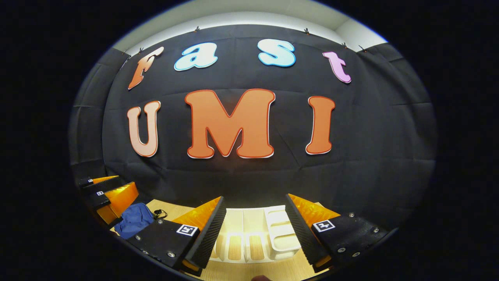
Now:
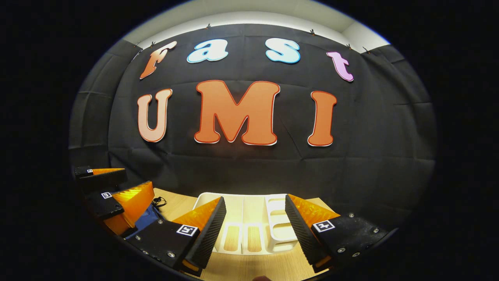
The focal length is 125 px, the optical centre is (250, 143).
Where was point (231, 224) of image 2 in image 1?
[233, 235]
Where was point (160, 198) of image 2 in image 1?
[161, 210]
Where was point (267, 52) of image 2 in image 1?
[260, 55]
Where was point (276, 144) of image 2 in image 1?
[273, 156]
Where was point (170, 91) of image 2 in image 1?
[158, 103]
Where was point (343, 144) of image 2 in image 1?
[342, 150]
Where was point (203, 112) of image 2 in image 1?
[194, 126]
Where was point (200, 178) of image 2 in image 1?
[198, 192]
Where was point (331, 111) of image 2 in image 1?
[329, 117]
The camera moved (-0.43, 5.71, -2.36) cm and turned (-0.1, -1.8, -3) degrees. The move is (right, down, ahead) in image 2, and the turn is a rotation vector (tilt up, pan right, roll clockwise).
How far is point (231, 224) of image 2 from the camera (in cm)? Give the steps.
Same point in image 1: (233, 235)
Lens distortion: too large to triangulate
Depth by eye ~ 42.6 cm
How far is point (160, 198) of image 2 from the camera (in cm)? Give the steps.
Same point in image 1: (161, 210)
Lens distortion: too large to triangulate
Depth by eye ~ 53.4 cm
